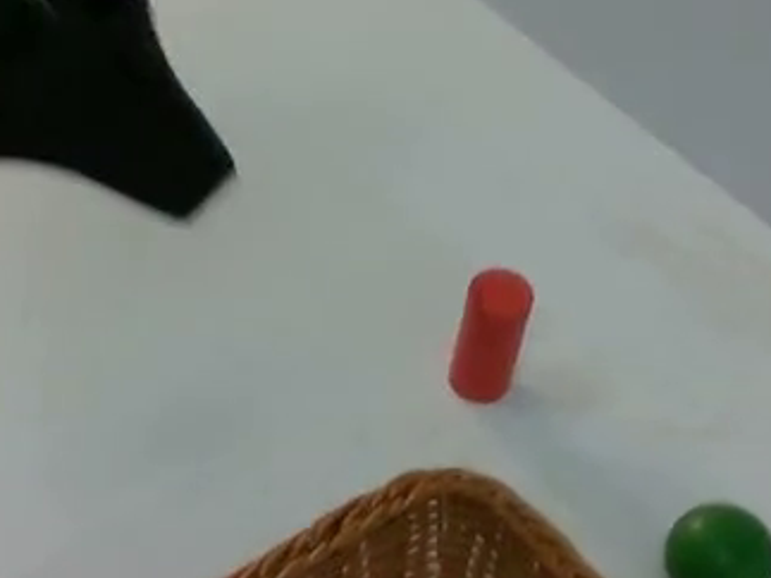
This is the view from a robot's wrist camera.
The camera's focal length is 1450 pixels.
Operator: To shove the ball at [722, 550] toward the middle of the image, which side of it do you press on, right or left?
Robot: right
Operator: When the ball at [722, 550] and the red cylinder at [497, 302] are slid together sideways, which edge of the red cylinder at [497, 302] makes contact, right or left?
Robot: right
